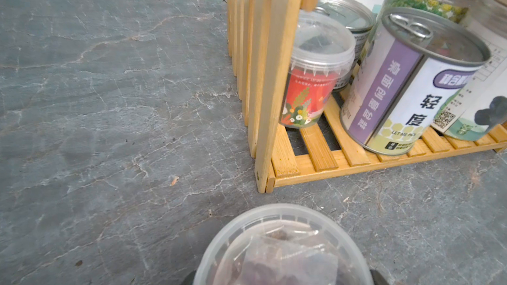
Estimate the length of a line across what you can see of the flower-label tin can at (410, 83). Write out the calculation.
Actual size ≈ 6.2 cm
Edge pixels: (370, 49), (439, 108)
Apparent size = √((439 - 370)² + (108 - 49)²) = 91 px
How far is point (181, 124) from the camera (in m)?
0.20
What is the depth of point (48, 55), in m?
0.23
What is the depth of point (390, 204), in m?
0.19
